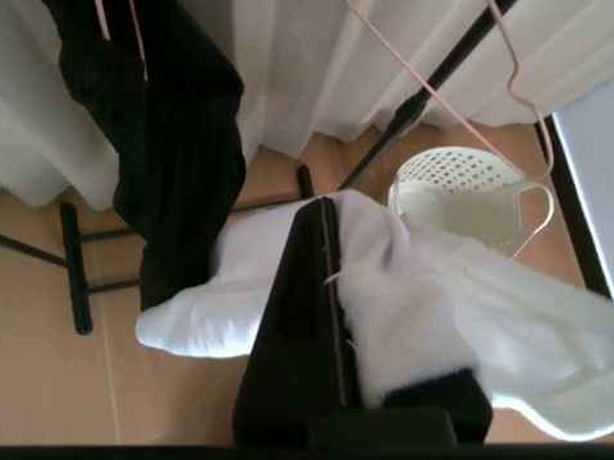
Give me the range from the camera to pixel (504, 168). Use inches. It's about 49.9 in away.
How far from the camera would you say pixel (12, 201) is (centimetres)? Somewhere near 127.5 cm.
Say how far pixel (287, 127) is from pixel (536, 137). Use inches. About 42.0 in, straight-line.
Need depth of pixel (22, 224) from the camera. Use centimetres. 126.5 cm from the camera.
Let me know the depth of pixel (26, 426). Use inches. The depth is 45.0 in.
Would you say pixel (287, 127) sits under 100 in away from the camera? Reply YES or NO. YES
